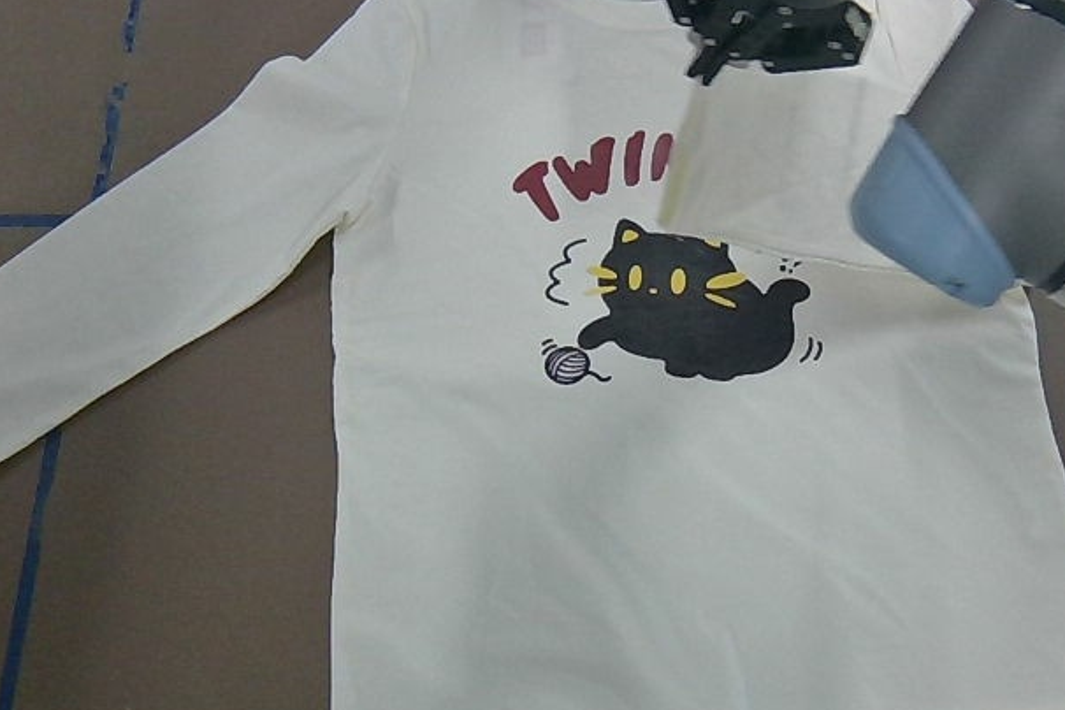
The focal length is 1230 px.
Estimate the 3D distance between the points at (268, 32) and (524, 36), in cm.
20.0
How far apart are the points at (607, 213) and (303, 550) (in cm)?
31.7
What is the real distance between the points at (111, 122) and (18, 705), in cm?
42.7
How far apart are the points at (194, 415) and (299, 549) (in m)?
0.125
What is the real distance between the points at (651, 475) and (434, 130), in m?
0.312
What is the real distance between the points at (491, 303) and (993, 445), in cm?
36.3
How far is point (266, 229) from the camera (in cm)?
89.2
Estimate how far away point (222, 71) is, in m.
0.940
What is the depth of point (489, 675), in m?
0.782
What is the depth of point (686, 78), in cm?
94.2
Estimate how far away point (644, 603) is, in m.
0.793
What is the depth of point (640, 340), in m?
0.862
